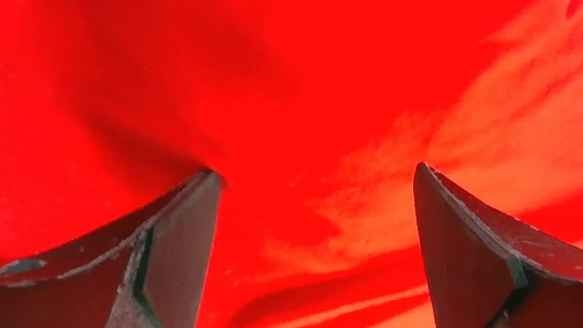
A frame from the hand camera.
Q: How far must you still advance to be level with the red cloth near (150,26)?
a) 13.4 cm b) 1.4 cm c) 6.4 cm d) 3.0 cm
A: b
Q: In this wrist-cam shot, is the red cloth near (150,26) right of the fingers?
a) No b) Yes
A: a
